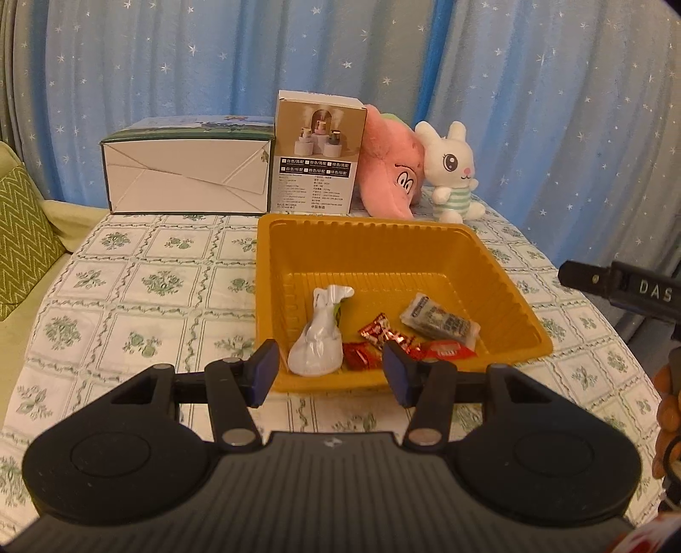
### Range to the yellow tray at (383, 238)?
around 0.376 meters

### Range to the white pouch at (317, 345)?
around 0.269 meters

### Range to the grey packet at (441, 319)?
around 0.321 meters

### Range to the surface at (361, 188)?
around 0.524 meters

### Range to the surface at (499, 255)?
around 0.498 meters

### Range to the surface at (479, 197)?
around 0.807 meters

